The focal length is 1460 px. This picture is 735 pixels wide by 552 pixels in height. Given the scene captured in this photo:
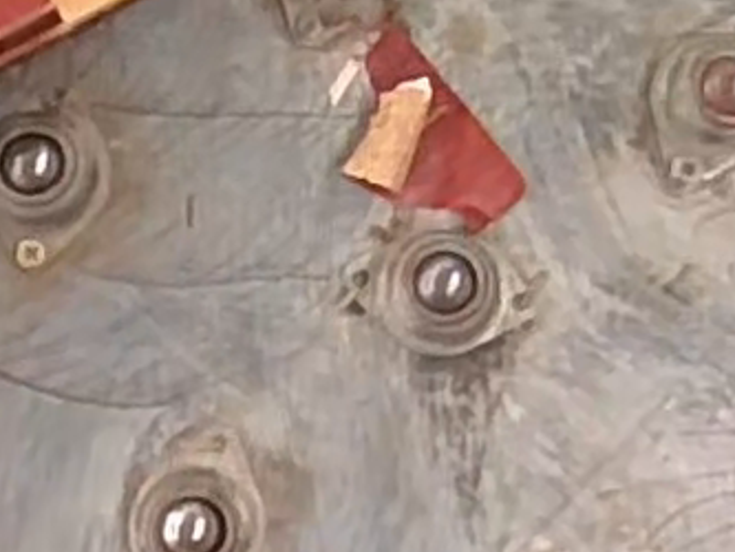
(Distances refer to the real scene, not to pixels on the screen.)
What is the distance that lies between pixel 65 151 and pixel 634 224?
0.454ft

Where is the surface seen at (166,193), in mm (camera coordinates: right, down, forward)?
(-49, -20, 356)

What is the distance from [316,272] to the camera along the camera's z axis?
355 mm

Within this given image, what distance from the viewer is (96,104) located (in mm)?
356

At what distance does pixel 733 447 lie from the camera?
35.4 cm

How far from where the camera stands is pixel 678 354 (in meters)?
0.356

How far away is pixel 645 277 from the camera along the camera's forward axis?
1.174ft

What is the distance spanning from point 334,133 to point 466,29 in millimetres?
43

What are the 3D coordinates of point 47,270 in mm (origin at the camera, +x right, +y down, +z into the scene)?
(-76, -1, 351)

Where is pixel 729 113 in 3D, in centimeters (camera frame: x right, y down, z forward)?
(8.7, -3.9, 34.7)

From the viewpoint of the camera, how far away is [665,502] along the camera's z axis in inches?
13.81

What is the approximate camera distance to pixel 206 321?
352mm

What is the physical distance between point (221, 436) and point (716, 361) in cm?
12.2

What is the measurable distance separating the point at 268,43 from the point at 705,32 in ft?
0.361

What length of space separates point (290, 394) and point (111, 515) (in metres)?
0.050

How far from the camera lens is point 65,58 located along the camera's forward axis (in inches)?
14.06

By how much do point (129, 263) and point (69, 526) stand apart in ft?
0.207

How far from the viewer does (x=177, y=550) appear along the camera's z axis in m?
0.330
